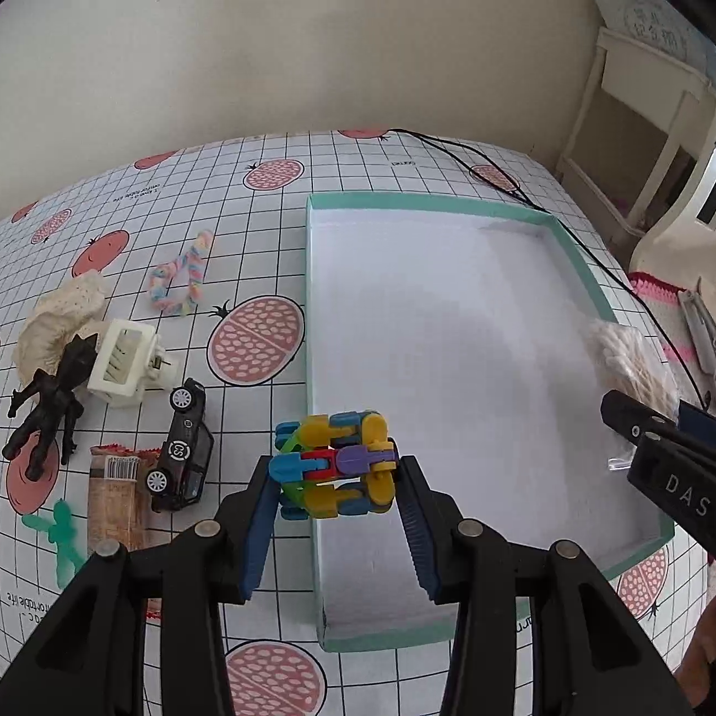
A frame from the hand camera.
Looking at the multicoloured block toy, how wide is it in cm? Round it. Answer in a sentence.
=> The width of the multicoloured block toy is 4 cm.
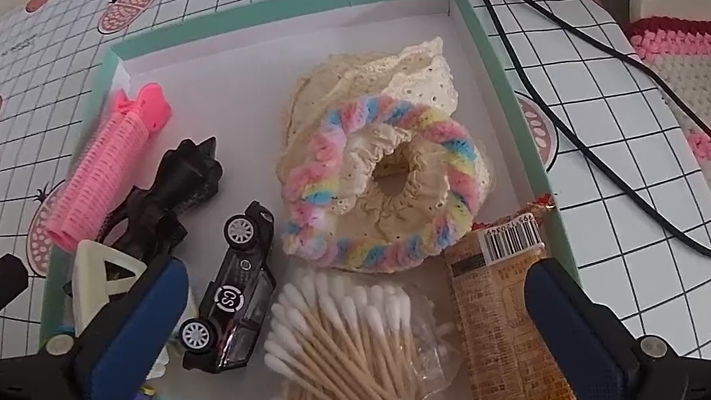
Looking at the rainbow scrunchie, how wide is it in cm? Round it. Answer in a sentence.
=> The width of the rainbow scrunchie is 6 cm.
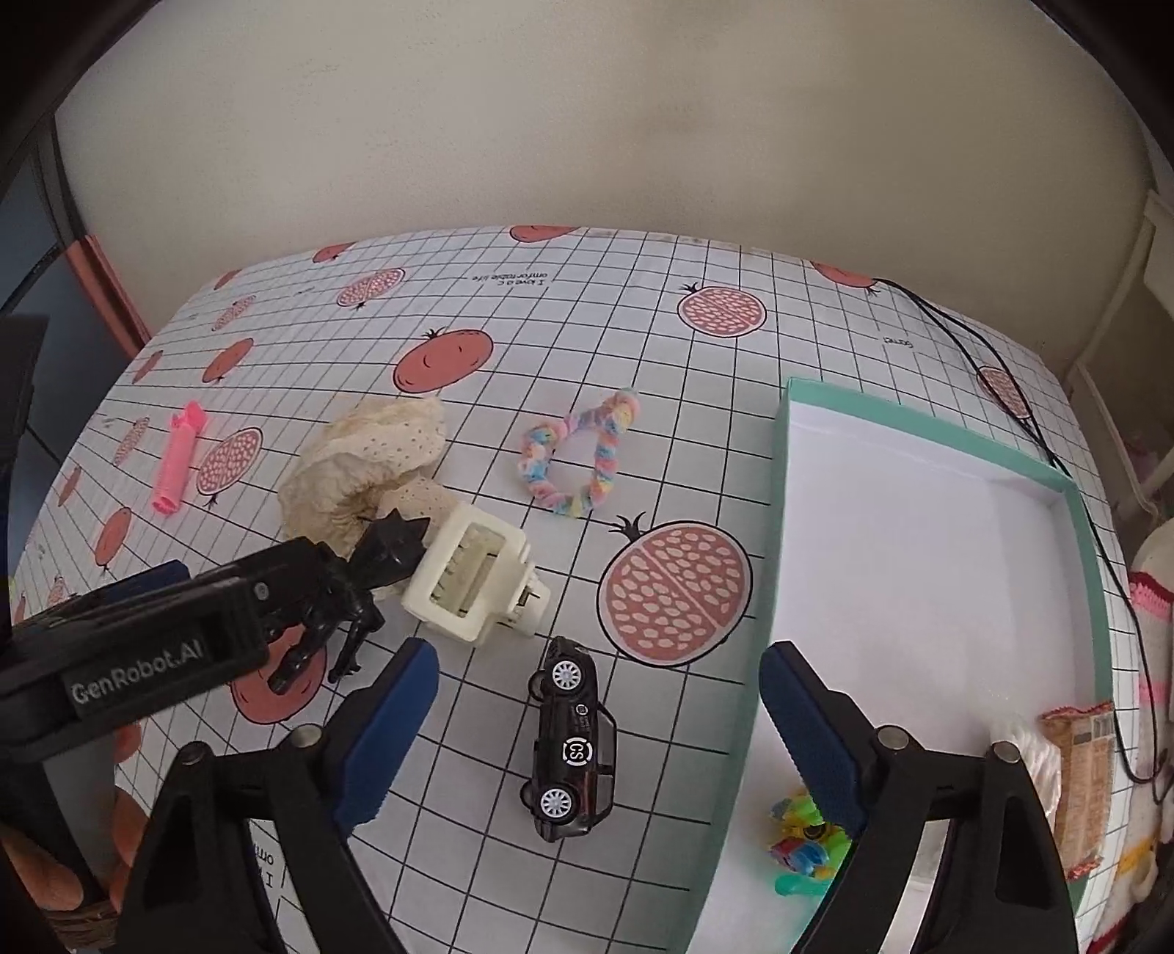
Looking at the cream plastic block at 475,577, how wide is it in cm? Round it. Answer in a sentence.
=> The width of the cream plastic block at 475,577 is 5 cm.
